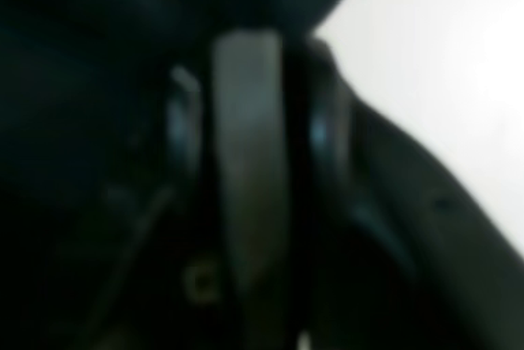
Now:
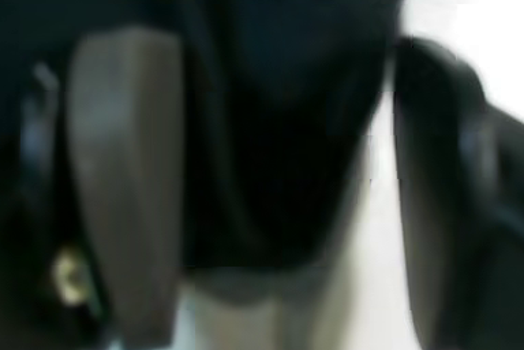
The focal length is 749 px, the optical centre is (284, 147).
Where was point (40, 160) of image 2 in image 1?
on the gripper
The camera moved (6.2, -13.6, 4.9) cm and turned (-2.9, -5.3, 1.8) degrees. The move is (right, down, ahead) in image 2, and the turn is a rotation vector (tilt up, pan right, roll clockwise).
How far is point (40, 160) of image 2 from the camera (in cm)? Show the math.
Match in image 1: it moves with the camera, so can't triangulate
Estimated depth ~ 8.1 cm
